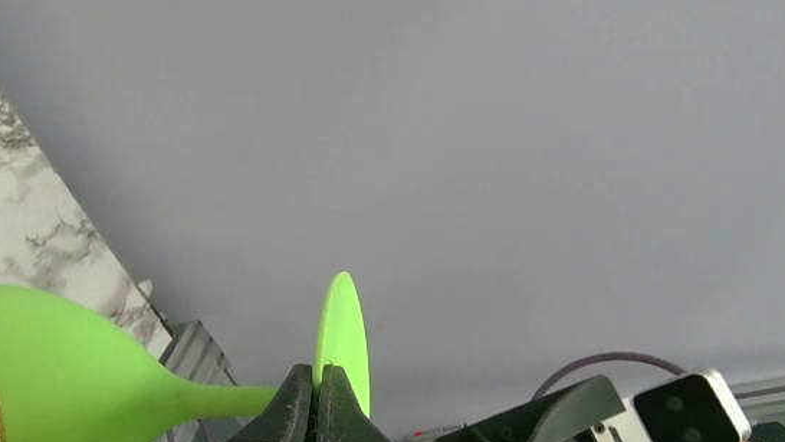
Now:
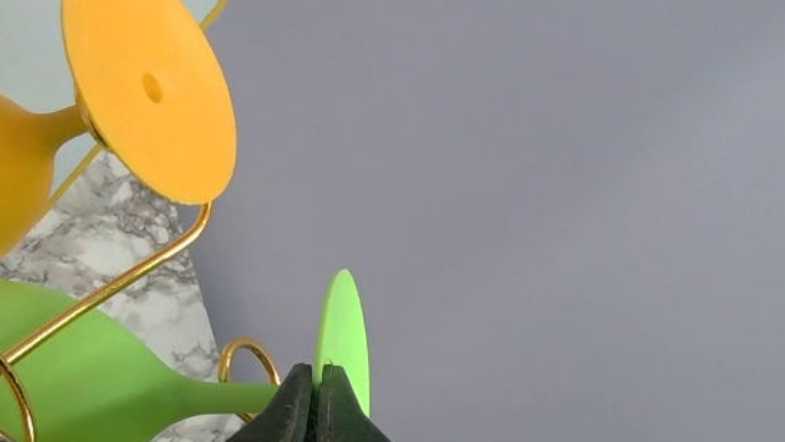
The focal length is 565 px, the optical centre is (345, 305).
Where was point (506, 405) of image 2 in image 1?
[434, 219]
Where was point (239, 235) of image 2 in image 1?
[70, 70]
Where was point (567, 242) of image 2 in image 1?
[480, 3]
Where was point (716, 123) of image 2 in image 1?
out of view
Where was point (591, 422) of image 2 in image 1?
[528, 221]
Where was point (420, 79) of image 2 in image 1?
out of view
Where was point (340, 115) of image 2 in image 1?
out of view
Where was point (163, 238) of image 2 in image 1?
out of view
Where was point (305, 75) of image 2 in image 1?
out of view
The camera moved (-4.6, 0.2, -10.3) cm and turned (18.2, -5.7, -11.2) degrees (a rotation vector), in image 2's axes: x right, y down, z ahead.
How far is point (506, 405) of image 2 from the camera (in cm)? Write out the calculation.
Match in image 1: (434, 219)
Lens distortion: small
Corrected for the turn = (434, 219) rotated by (-18.2, 5.7, 11.2) degrees = (491, 424)
Shift in y = 424 - 405 = 19 px
Pixels from centre = 424 - 305 = 119 px
Depth = (focal length * move down - pixels from centre * move ahead) / shift = (565 * 0.2 - 119 * (-10.3)) / 19 = (113 - (-1225.7)) / 19 = 1338.7 / 19 = 70.5 cm
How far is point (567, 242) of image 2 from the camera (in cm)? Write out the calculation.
Match in image 1: (480, 3)
Lens distortion: small
Corrected for the turn = (480, 3) rotated by (-18.2, 5.7, 11.2) degrees = (560, 233)
Shift in y = 233 - 242 = -9 px, too small to triangulate
Depth ≈ 62.0 cm
